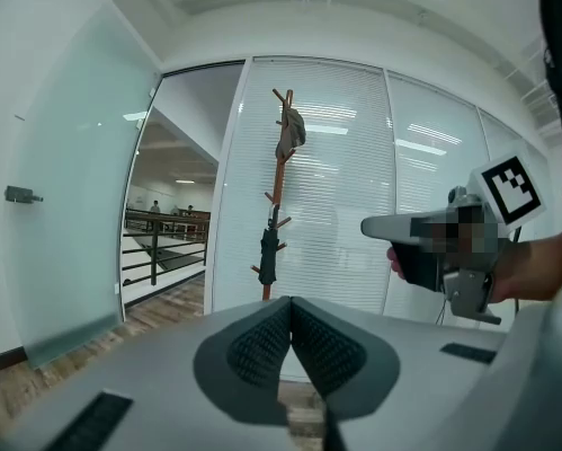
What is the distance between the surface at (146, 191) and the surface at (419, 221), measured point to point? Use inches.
152.6
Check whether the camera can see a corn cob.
no
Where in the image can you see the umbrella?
(268, 258)
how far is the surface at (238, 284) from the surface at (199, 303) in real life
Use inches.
48.5
